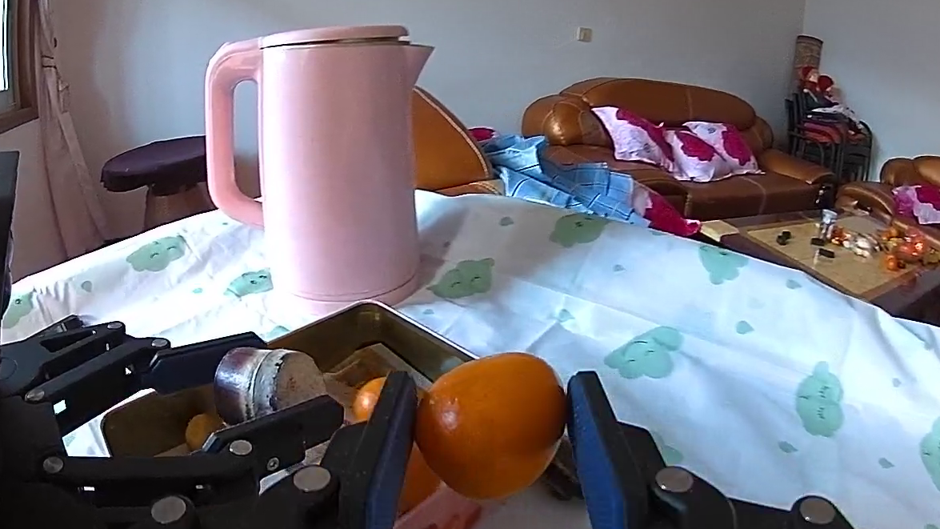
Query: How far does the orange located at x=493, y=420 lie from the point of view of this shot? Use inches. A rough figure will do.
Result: 4 inches
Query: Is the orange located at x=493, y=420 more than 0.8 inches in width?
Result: yes
